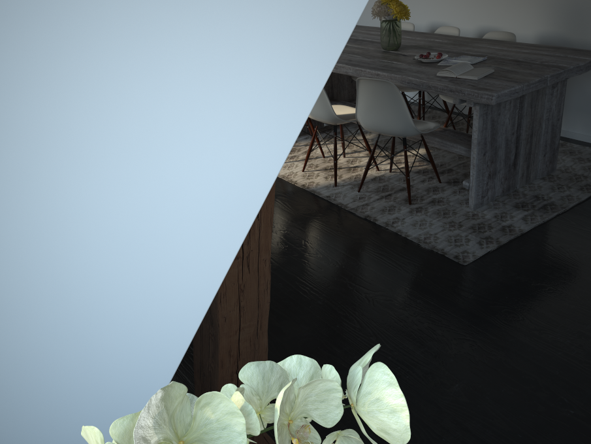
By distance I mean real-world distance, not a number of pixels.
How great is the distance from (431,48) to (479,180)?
1.15m

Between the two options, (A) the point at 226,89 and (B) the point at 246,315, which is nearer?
(A) the point at 226,89

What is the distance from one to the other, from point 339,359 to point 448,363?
0.43 metres

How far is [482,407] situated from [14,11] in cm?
204

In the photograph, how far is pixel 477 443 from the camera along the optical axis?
1.96 meters

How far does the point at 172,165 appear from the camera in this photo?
603 mm

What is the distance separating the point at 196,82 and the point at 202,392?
3.86 ft

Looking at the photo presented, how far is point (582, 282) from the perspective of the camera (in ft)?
8.96

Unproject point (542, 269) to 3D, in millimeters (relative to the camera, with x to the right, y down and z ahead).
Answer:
(1215, 234, 2852)

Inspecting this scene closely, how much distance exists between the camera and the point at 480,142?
129 inches

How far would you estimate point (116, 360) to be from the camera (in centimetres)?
64

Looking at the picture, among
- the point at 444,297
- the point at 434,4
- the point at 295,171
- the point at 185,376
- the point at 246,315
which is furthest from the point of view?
the point at 434,4

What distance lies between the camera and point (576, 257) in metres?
2.93

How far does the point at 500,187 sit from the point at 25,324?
336cm

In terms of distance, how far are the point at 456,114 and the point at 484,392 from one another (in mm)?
3474

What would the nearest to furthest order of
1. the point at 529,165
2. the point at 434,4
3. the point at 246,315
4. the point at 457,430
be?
1. the point at 246,315
2. the point at 457,430
3. the point at 529,165
4. the point at 434,4

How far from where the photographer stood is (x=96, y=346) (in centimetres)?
62

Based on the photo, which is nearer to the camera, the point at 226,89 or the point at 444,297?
the point at 226,89

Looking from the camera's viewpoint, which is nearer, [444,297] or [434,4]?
[444,297]

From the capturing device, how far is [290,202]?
3.80m

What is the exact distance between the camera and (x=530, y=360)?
229 cm

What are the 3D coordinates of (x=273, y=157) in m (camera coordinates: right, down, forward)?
(-0.03, -0.07, 0.68)

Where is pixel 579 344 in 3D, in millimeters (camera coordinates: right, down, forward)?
(1152, 495, 2353)
